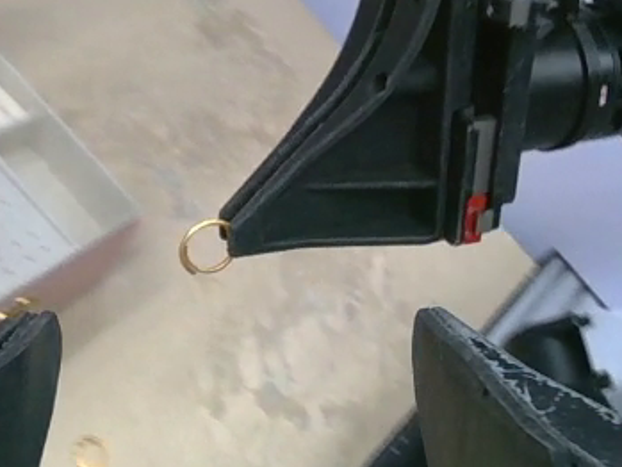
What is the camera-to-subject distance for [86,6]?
0.705 m

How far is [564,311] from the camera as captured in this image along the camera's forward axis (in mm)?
840

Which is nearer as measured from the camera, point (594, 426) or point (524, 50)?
point (594, 426)

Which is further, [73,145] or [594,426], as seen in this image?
[73,145]

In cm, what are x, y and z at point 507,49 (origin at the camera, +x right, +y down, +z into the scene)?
(6.5, -6.2, 25.6)

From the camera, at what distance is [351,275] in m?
0.703

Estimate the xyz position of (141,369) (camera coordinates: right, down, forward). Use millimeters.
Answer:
(-120, 95, 538)

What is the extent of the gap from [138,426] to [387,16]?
347mm

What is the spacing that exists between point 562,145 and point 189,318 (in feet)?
1.152

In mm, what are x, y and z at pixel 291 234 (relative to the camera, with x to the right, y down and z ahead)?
(-8, 0, 290)

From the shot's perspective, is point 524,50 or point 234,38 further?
point 234,38

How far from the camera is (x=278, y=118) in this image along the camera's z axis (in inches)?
30.22

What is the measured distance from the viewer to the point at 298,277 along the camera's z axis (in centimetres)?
66.6

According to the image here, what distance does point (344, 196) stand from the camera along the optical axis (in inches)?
11.45

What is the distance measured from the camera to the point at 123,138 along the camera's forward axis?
2.103 feet

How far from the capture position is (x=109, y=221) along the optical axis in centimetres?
52.1

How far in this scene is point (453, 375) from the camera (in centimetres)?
11.8

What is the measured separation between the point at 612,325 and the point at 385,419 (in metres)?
0.192

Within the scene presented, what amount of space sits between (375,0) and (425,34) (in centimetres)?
3.6

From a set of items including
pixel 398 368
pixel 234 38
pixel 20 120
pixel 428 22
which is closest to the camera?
pixel 428 22

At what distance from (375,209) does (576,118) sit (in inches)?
3.30

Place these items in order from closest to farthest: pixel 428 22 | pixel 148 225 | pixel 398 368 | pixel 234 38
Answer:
pixel 428 22 → pixel 148 225 → pixel 398 368 → pixel 234 38

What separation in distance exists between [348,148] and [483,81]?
0.053 metres
